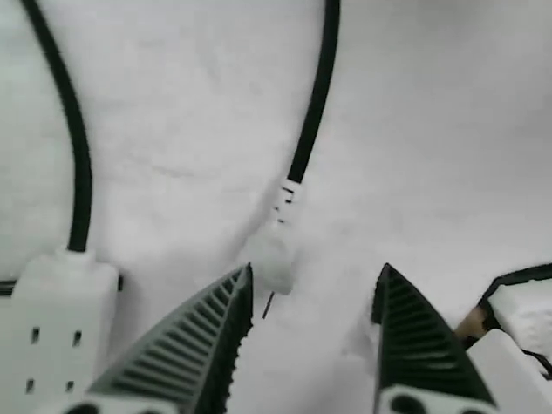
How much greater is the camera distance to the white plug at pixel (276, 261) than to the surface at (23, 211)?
By about 28 millimeters.
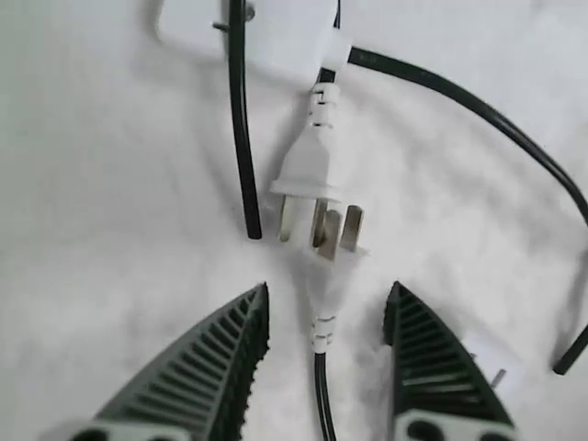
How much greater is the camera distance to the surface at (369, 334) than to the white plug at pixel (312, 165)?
By about 23 millimeters.
